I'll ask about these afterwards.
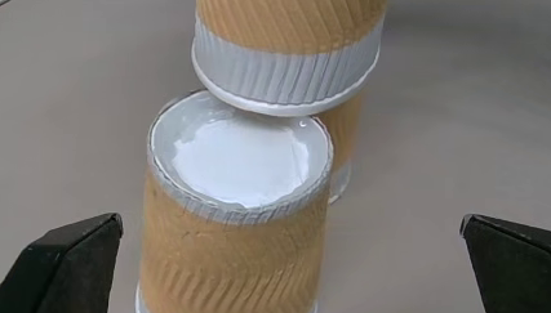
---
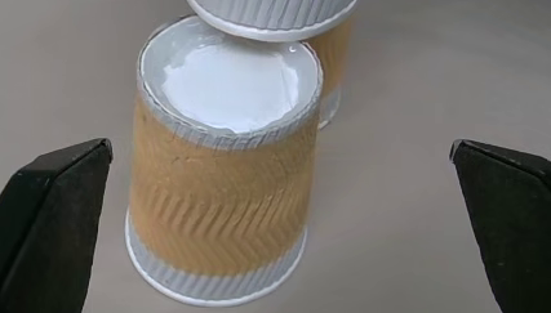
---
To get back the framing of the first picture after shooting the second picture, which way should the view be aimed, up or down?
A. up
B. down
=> A
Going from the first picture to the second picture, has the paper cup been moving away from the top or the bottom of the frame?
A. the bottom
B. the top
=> A
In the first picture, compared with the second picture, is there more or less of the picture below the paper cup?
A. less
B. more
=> A
